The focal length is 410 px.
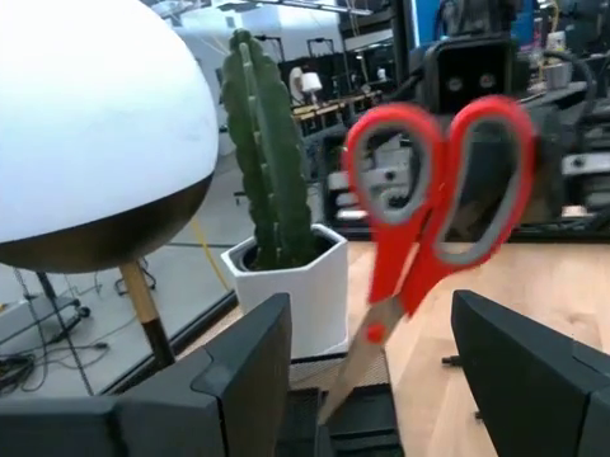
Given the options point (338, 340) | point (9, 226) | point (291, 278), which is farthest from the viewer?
point (338, 340)

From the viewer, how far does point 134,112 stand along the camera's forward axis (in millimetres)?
236

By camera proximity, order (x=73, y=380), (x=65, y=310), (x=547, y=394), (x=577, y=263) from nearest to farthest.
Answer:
(x=547, y=394)
(x=577, y=263)
(x=73, y=380)
(x=65, y=310)

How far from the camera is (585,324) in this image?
439mm

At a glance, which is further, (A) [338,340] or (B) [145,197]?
(A) [338,340]

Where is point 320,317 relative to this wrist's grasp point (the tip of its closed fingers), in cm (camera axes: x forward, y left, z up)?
(33.0, 0.0, -7.5)

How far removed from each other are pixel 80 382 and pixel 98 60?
226.4 centimetres

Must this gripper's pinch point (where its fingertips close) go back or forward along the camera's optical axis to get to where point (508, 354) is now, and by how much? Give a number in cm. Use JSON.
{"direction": "back", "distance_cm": 3.3}

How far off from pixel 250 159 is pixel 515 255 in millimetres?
448

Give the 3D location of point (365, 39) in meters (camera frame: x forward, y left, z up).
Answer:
(5.447, -0.812, 2.516)

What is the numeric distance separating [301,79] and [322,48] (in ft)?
2.56

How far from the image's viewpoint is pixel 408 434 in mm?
357

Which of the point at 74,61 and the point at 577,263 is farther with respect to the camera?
the point at 577,263

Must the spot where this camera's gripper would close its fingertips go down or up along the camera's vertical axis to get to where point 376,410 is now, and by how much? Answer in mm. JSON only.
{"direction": "down", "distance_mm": 155}

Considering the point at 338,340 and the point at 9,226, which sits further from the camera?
the point at 338,340

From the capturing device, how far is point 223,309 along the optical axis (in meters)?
0.64

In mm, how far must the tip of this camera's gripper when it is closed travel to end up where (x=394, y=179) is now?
81

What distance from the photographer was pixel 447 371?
0.42 m

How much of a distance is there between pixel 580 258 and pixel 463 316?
23.72 inches

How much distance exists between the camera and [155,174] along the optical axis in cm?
25.3

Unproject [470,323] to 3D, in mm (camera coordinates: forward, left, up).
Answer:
(91, -38, -22)

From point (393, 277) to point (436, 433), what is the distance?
247 mm

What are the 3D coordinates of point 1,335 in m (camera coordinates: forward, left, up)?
(2.559, 1.813, -0.645)

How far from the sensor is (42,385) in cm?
212.0

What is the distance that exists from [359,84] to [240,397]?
5843mm

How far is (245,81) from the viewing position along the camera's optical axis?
40.3 centimetres

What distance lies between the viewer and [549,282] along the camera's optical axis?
53.4 centimetres
